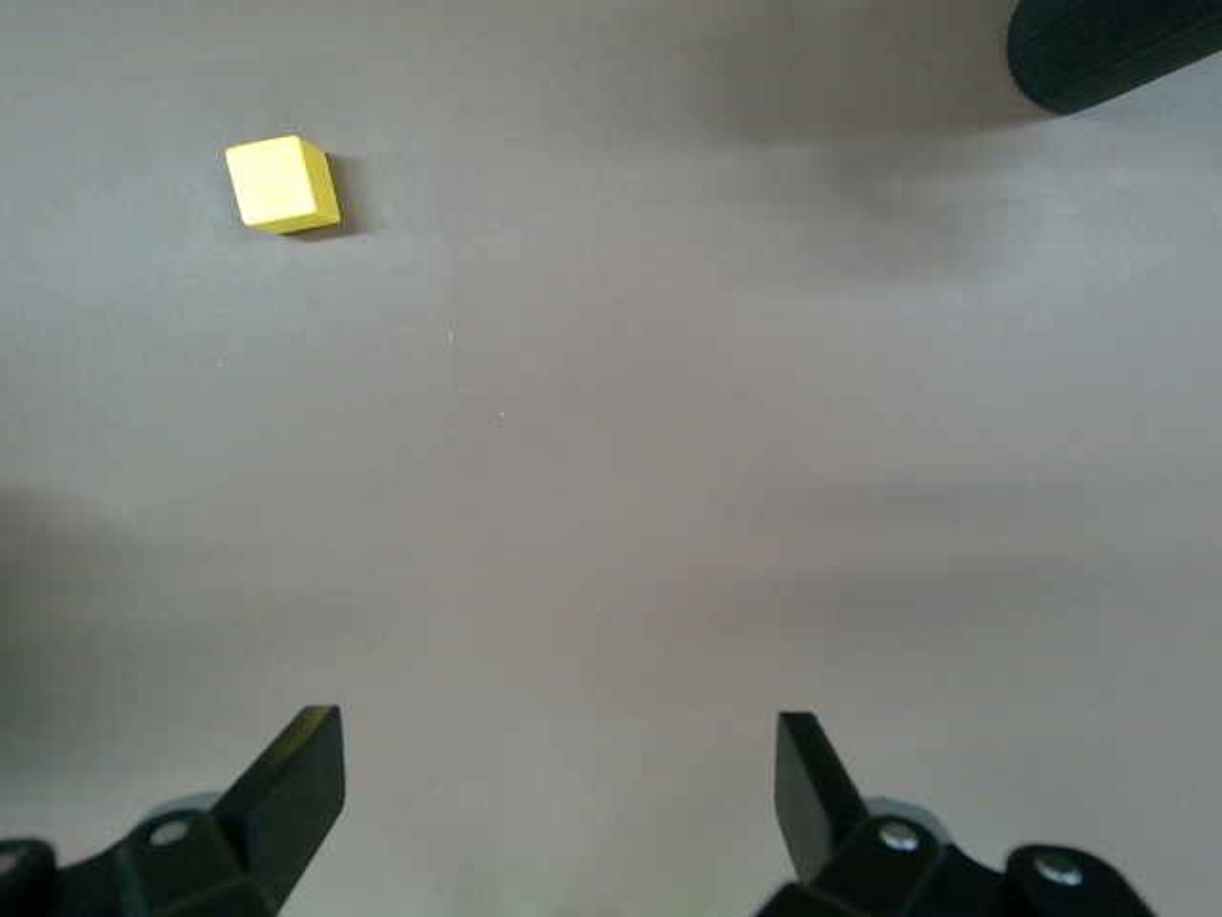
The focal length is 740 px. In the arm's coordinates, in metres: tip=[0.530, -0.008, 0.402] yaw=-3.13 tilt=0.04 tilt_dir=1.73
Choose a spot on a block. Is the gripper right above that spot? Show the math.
Block: pixel (281, 172)
Where the gripper would land: (593, 458)
Offset right in the image ≈ -0.197 m
Offset up in the image ≈ 0.197 m
Image right, in the arm's axes = (cos(yaw), sin(yaw)) = (cos(-3.13), sin(-3.13)) = (-1.000, -0.012)
Image up, in the arm's axes = (-sin(yaw), cos(yaw)) = (0.012, -1.000)
Move = offset right × image right + offset up × image up = -0.197 × (-1.000, -0.012) + 0.197 × (0.012, -1.000) = (0.199, -0.195) m
New position = tip + move = (0.530, -0.008) + (0.199, -0.195) = (0.729, -0.203) m
Length of the move = √(0.199² + (-0.195)²) = 0.279 m
Lined up (within 0.02 m)? 0.279 ≥ 0.02, so no
